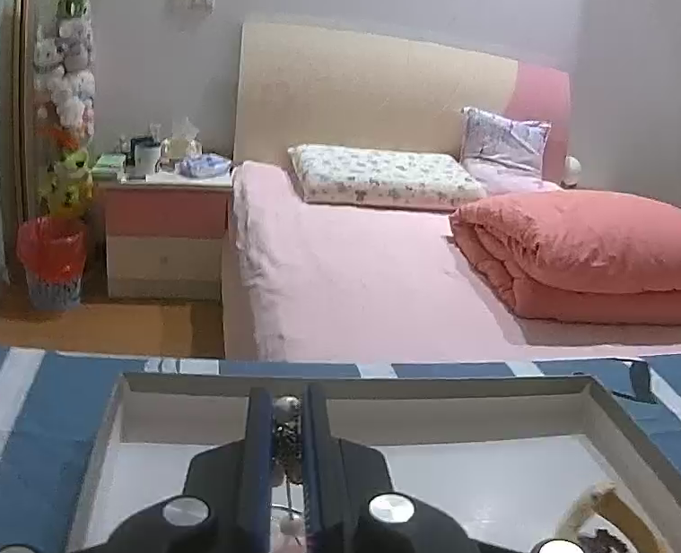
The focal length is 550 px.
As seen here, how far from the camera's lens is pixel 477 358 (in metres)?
1.06

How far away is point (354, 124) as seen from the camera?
2125 millimetres

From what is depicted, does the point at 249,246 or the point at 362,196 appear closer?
the point at 249,246

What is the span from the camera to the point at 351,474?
0.303 feet

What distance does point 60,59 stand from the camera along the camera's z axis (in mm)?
1658

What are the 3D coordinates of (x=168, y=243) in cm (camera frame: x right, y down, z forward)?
(-60.5, -11.7, 187.9)

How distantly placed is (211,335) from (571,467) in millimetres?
1584

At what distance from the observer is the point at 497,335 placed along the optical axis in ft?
3.80

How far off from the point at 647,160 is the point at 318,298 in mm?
2300

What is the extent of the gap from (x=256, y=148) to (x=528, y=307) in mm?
1269

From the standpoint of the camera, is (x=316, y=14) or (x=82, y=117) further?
(x=316, y=14)

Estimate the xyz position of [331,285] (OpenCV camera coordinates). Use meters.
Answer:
(-0.020, 0.020, 1.266)

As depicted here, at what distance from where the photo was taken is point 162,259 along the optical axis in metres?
1.90

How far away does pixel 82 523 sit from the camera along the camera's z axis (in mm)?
205

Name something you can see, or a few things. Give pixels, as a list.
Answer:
- gold-toned bangle (632, 514)
- pale bead (286, 403)

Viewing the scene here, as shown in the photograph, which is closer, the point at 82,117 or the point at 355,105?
the point at 82,117

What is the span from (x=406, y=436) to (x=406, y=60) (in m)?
2.01

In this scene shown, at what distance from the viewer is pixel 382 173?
1.87 meters
